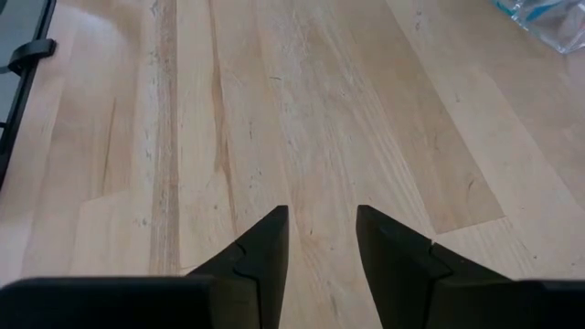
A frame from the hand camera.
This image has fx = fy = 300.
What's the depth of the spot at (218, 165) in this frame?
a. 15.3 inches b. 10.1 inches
b
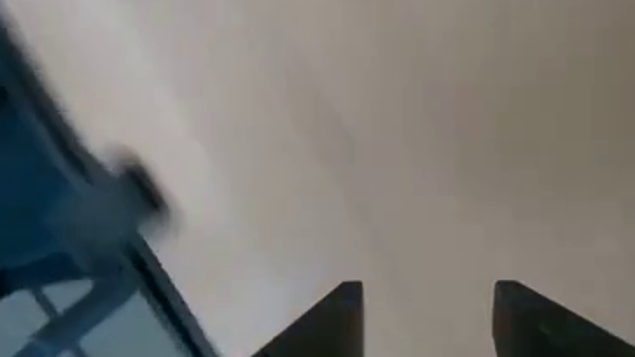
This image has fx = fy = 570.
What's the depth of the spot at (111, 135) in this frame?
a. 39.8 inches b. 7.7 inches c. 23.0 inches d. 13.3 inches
b
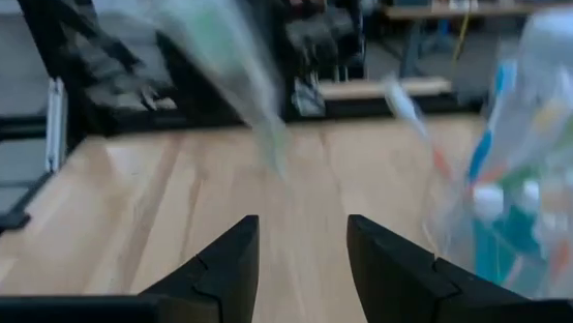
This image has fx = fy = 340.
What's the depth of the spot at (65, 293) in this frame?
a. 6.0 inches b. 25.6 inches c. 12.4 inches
c
